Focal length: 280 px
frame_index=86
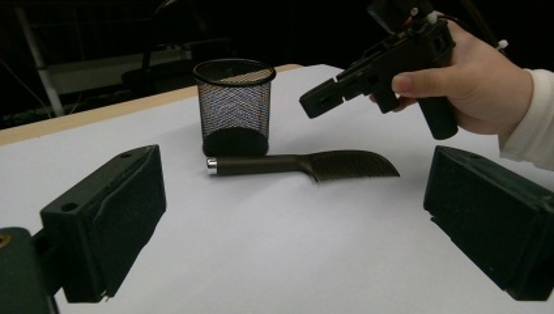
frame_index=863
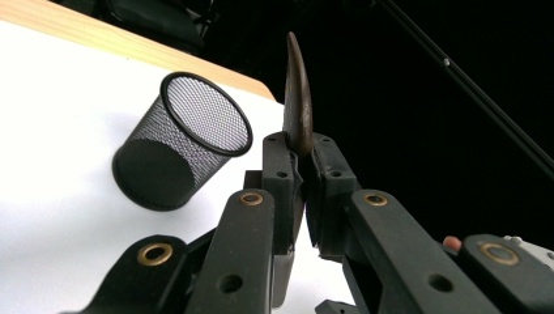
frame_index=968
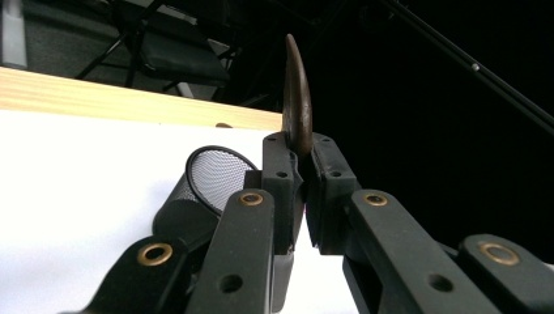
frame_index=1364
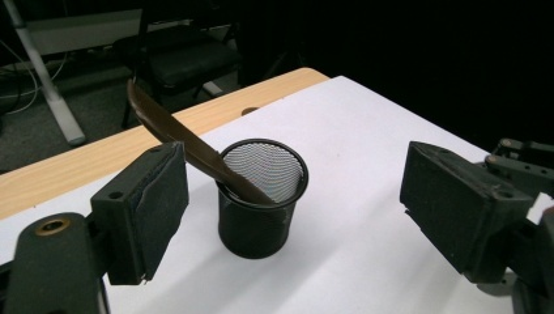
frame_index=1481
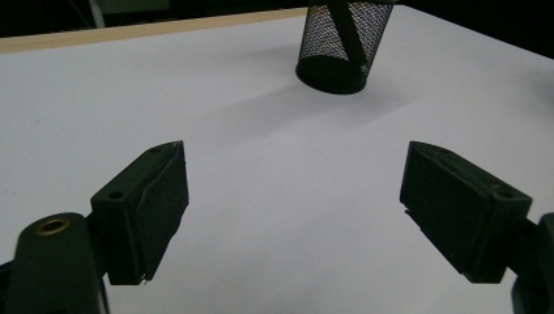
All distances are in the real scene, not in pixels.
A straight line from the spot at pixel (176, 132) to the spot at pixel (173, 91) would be 64 mm long.
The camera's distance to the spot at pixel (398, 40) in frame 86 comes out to 244 mm.
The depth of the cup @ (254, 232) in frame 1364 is 275 mm.
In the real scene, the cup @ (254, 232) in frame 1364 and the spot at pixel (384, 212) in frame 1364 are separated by 196 mm, point to point.
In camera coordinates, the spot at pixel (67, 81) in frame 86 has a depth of 1411 mm.
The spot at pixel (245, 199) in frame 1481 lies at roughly 190 mm from the camera.
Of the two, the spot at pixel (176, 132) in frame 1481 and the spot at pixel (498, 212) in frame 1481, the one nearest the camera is the spot at pixel (498, 212) in frame 1481.
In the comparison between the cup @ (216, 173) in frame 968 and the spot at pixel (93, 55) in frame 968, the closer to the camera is the cup @ (216, 173) in frame 968.
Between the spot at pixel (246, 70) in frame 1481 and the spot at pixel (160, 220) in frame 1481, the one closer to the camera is the spot at pixel (160, 220) in frame 1481.
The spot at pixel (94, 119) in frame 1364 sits 1398 mm from the camera.
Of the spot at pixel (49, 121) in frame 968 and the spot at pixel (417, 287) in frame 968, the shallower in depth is the spot at pixel (417, 287) in frame 968.
